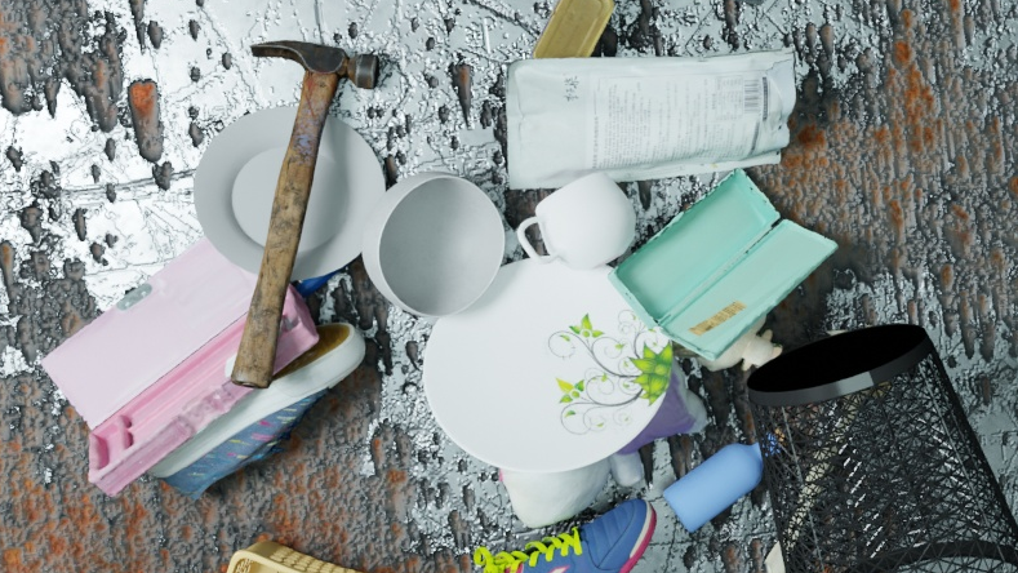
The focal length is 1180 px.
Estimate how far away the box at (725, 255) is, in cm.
110.0
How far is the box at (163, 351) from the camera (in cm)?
109.2
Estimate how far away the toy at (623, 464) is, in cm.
112.5
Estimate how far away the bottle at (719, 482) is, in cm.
115.2
